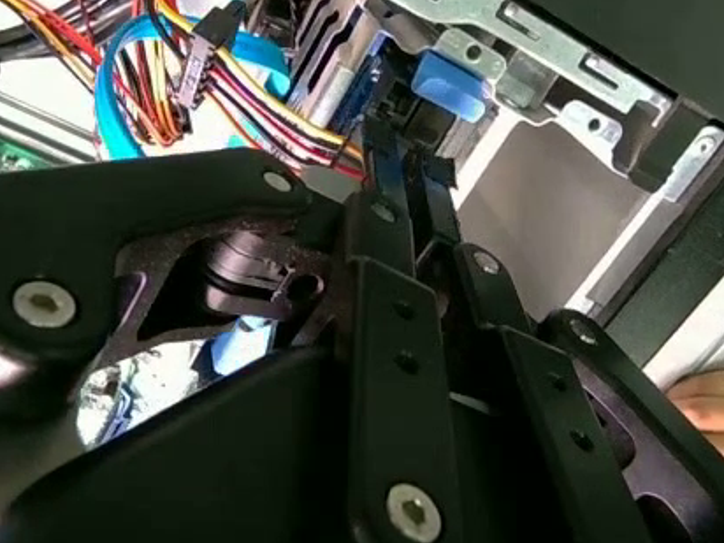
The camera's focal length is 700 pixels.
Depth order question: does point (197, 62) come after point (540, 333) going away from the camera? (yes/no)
Yes
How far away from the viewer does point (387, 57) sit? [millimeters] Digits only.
165
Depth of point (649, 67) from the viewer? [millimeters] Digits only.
147
